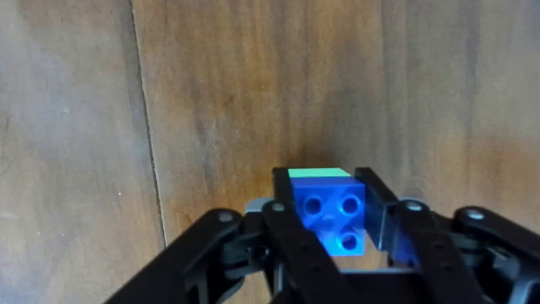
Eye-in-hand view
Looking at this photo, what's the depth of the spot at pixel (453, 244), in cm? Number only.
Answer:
10.0
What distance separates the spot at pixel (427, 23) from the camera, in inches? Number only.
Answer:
7.3
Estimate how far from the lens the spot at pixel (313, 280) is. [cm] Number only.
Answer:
8.3
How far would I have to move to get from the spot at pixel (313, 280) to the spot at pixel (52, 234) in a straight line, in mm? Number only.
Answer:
151
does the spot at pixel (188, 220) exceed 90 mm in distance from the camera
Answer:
yes
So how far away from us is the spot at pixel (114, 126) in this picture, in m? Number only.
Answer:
0.172
